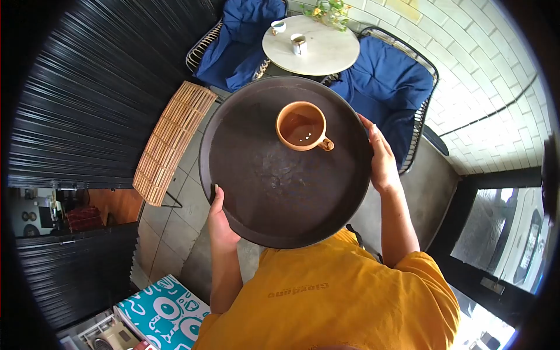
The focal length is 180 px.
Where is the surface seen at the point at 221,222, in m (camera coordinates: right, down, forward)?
(-0.122, 0.084, 0.341)

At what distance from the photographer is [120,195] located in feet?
5.36

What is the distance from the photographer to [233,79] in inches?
39.81

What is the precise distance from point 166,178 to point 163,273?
3.901 ft

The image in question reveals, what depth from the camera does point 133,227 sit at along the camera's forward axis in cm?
159.9

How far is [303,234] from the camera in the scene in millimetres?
355

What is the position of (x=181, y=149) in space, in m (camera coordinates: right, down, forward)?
(-0.743, -0.231, 1.153)

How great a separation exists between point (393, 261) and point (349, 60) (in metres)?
0.89

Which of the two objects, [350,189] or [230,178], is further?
[230,178]

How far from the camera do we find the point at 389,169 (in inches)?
10.71

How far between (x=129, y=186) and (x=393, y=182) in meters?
1.89

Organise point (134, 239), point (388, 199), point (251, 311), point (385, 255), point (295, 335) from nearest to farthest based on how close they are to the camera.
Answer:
point (295, 335) < point (251, 311) < point (388, 199) < point (385, 255) < point (134, 239)

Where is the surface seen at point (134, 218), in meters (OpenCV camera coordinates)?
(-1.782, 0.452, 1.577)

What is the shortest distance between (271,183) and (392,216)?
25.1 centimetres

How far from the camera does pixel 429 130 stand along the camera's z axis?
1.13 meters

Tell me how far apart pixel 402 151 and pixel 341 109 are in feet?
2.67

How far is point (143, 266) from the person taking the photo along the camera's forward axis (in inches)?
59.39

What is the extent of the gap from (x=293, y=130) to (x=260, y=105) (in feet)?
0.30

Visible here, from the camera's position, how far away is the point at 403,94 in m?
0.82

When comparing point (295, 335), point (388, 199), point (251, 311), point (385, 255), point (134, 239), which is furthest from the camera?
point (134, 239)

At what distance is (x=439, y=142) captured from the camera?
1.13 meters

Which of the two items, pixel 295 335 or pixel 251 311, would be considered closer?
pixel 295 335
